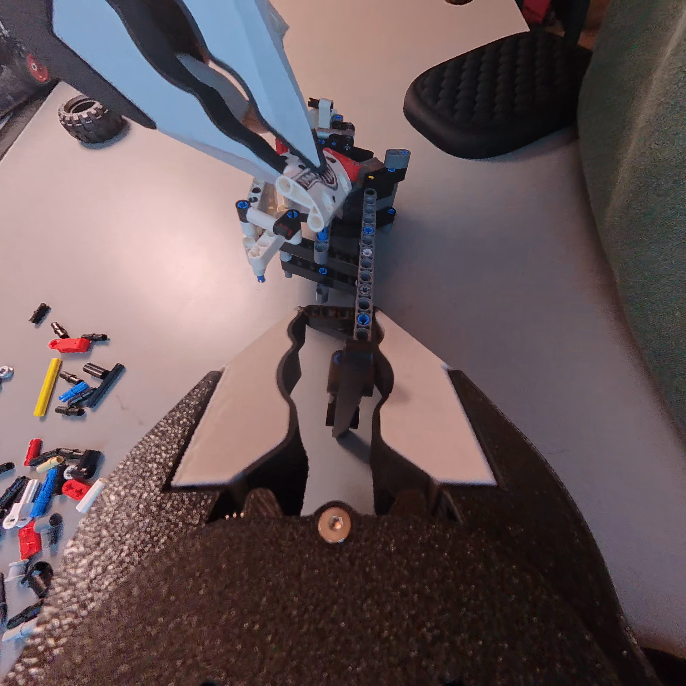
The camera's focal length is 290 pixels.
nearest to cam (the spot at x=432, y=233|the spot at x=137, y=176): the spot at x=432, y=233
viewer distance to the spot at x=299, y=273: 17.4 centimetres
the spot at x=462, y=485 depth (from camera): 6.3 centimetres
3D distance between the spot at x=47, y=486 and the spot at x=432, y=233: 29.6 centimetres
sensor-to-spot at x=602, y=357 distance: 17.4 centimetres
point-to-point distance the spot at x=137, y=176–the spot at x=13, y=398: 21.8 centimetres
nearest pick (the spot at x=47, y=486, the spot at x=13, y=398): the spot at x=47, y=486
